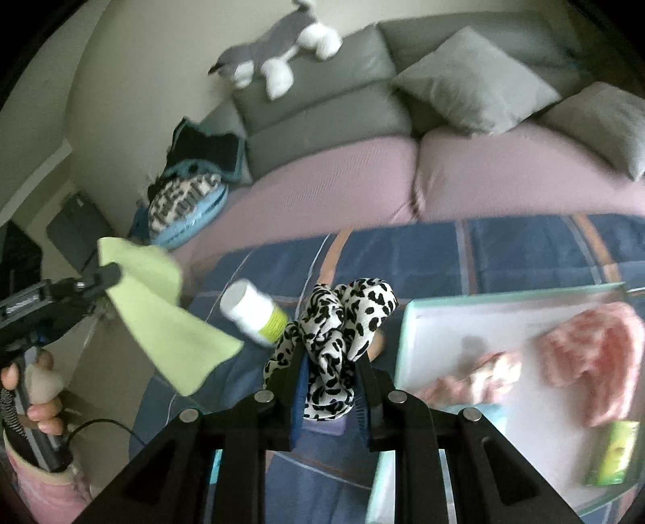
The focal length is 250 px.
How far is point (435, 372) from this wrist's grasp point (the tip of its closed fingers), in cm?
14.7

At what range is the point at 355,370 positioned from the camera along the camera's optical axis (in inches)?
3.92

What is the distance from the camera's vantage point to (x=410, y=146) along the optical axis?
0.678 meters

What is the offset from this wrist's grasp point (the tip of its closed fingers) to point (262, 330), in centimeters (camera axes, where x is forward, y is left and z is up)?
(17.8, 8.3, -2.3)

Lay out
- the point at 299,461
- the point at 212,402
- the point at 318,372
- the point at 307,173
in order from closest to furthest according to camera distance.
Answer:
1. the point at 318,372
2. the point at 299,461
3. the point at 212,402
4. the point at 307,173

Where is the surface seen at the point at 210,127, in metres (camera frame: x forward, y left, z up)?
(1.038, 0.631, 0.852)

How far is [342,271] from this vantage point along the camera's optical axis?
14.46 inches

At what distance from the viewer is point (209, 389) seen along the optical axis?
1.069 ft

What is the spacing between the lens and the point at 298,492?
187 millimetres

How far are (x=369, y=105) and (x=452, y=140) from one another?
14.43 inches

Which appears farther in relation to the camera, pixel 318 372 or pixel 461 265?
pixel 461 265

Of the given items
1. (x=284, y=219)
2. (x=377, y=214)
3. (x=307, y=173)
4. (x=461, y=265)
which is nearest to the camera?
(x=461, y=265)

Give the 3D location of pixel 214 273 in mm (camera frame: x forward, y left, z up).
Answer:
(554, 269, 27)

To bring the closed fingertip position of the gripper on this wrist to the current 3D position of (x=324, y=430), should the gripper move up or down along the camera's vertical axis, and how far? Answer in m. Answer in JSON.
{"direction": "down", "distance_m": 0.112}

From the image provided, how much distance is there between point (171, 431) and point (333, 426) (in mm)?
198

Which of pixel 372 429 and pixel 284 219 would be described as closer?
pixel 372 429

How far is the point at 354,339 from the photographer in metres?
0.105

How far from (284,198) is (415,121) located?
545 mm

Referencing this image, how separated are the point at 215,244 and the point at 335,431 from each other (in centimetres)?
68.0

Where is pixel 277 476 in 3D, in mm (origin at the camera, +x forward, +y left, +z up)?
(206, 53, -208)

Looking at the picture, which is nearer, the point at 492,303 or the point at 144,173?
the point at 492,303

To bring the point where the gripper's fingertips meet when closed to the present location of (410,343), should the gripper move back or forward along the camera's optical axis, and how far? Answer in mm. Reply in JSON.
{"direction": "forward", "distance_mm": 115}

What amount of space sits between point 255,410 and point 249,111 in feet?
4.143

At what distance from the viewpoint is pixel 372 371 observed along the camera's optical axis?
93 millimetres

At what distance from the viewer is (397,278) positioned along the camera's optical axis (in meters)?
0.314

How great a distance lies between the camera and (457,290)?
262 mm

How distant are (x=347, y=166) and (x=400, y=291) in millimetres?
496
